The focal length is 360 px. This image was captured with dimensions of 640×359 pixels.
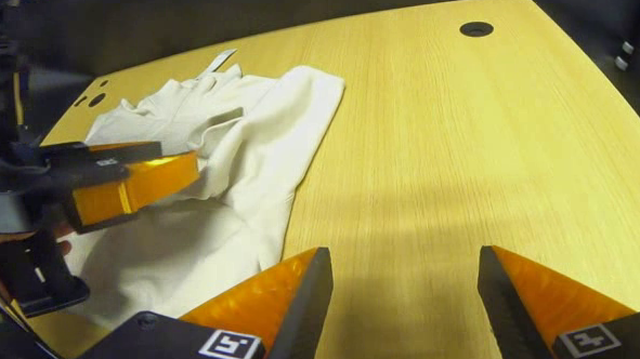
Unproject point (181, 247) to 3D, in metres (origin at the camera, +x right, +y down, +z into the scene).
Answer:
(-0.152, 0.089, 0.353)

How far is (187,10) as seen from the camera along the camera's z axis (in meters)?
0.60

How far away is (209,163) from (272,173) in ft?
0.23

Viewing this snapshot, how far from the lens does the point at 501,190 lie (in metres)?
0.29

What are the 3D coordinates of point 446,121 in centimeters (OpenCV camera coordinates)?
(14.1, -7.1, 36.3)

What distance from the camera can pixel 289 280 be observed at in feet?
0.45

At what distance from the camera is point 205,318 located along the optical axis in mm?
107

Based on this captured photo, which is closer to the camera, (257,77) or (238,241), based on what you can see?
(238,241)

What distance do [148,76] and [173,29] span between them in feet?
0.47

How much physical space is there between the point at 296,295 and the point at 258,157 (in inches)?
11.01

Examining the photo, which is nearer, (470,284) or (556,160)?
(470,284)

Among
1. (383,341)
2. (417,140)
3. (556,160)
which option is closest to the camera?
(383,341)

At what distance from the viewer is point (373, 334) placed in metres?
0.25

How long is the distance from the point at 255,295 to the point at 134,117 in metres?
0.58

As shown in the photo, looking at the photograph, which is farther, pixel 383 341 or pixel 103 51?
pixel 103 51

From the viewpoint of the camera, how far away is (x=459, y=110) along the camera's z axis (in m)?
0.37

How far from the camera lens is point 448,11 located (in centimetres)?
53.1

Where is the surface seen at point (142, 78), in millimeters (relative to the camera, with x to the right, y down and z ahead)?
(-437, -238, 721)

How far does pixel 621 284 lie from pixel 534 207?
116 mm

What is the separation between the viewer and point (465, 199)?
296mm

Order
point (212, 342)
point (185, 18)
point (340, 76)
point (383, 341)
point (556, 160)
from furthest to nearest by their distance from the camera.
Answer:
point (185, 18), point (340, 76), point (556, 160), point (383, 341), point (212, 342)

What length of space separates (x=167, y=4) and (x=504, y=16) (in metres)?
0.66

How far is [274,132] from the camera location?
40.1 cm
